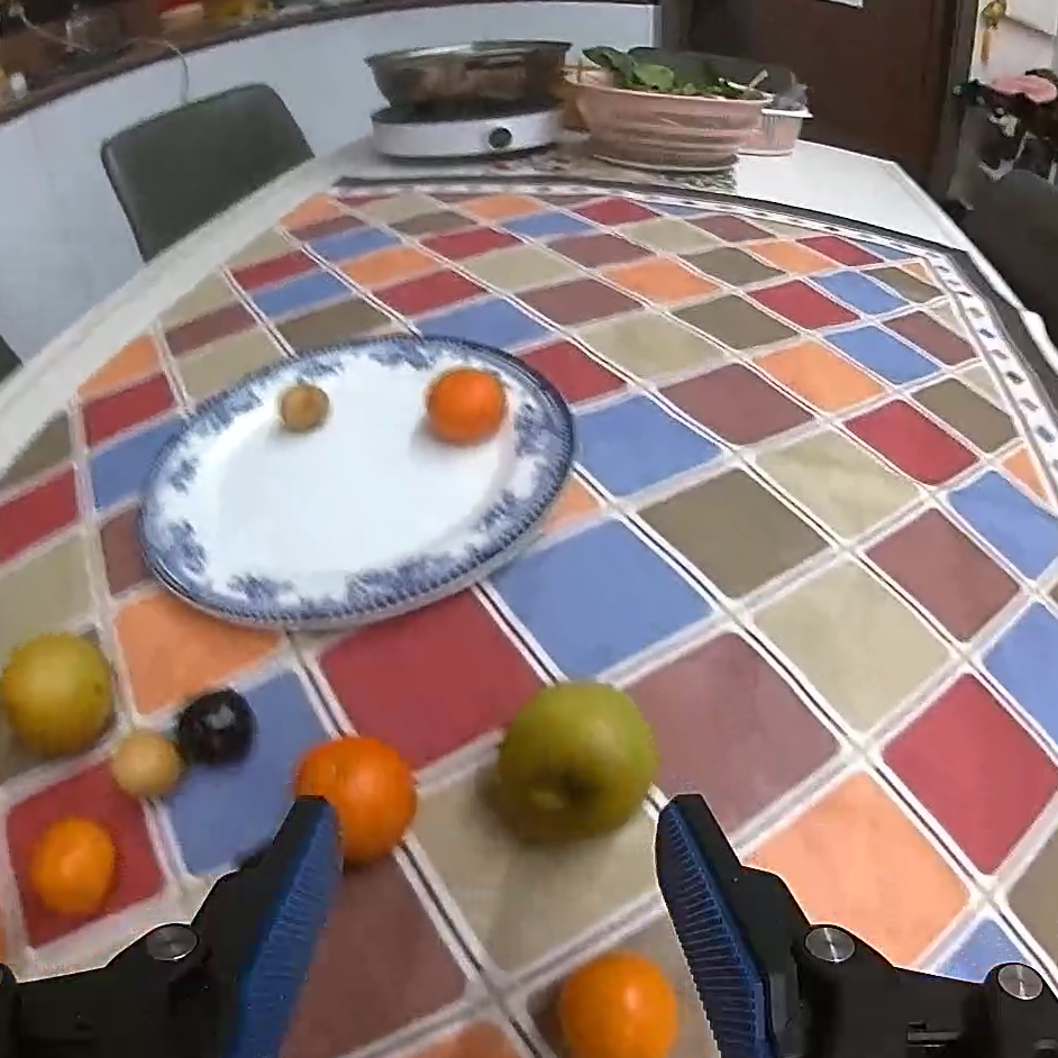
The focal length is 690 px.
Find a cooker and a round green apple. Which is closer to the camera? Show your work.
Cooker: pixel (466, 130), depth ≈ 66.0 cm
Round green apple: pixel (577, 759), depth ≈ 18.7 cm
Compare the depths: 18.7 < 66.0
Closer to the camera: round green apple
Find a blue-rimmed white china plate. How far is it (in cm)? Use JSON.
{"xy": [309, 535], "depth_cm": 30.5}
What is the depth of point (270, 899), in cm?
8.4
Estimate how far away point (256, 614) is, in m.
0.265
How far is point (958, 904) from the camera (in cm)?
18.6
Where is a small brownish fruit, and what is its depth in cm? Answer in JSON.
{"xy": [303, 408], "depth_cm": 34.4}
